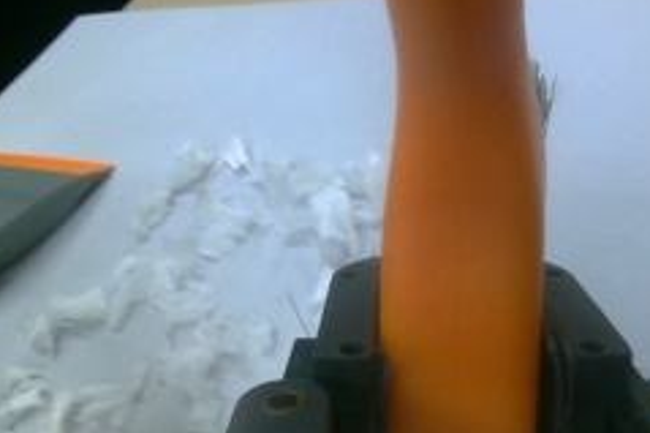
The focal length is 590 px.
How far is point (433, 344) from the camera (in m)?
0.082
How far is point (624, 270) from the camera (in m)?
0.221
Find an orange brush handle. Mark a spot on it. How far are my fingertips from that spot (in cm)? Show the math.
Where the fingertips would meet: pixel (439, 314), depth ≈ 11.2 cm
Orange brush handle: pixel (460, 322), depth ≈ 8.1 cm
Forward = object depth − fingertip depth = 8.1 − 11.2 = -3.1 cm
Right of the fingertips ≈ 0.0 cm
Down from the fingertips ≈ -0.1 cm
Straight-line distance = √(forward² + right² + down²) = √((-3.1)² + 0.0² + (-0.1)²) = 3.1 cm
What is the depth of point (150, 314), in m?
0.290
